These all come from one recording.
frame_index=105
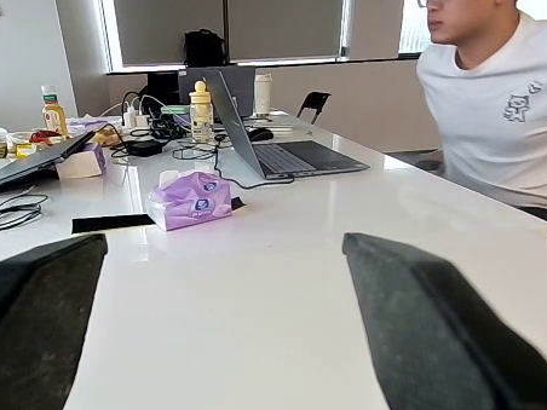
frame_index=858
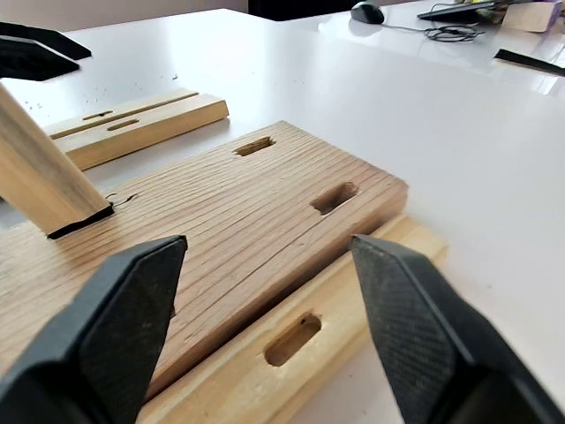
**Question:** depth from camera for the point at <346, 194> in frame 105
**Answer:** 712mm

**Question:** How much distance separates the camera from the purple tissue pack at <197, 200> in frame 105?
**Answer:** 561mm

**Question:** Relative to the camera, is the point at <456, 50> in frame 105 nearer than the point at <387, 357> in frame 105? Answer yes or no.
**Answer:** No

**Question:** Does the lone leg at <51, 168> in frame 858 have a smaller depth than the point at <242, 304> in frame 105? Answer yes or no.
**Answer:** Yes

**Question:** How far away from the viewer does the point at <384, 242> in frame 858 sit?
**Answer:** 89mm

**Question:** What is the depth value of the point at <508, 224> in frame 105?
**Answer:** 585mm

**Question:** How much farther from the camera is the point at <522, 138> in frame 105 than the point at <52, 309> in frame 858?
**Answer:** 732mm

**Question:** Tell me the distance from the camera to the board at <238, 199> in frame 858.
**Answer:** 179mm

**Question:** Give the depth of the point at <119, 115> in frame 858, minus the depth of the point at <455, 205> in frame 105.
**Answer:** -391mm

